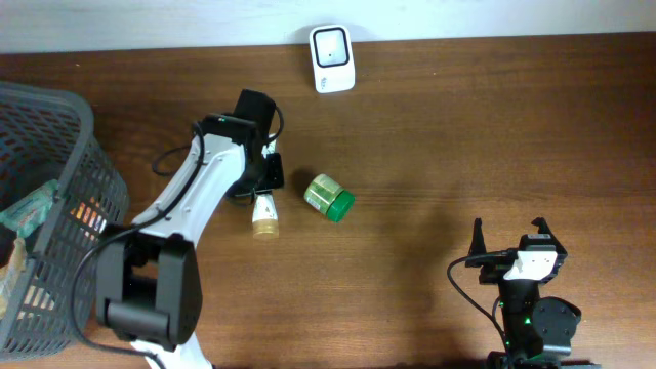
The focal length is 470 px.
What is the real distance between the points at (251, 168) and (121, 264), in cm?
27.8
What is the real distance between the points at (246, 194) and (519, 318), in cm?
45.7
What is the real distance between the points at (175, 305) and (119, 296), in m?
0.06
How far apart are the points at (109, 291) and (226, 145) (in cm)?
21.5
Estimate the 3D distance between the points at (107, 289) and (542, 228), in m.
0.63
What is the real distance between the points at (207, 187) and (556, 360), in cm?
51.0
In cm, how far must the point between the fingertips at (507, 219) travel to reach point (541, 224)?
5.1
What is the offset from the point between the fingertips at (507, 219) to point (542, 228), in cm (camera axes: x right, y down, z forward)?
4.5, 1.1, -2.7
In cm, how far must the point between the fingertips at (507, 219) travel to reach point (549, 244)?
7.6
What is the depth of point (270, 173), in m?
0.79
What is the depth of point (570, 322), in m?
0.60
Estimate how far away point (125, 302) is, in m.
0.47
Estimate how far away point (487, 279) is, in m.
0.73
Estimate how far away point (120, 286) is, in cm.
46.1
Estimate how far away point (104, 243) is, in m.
0.45
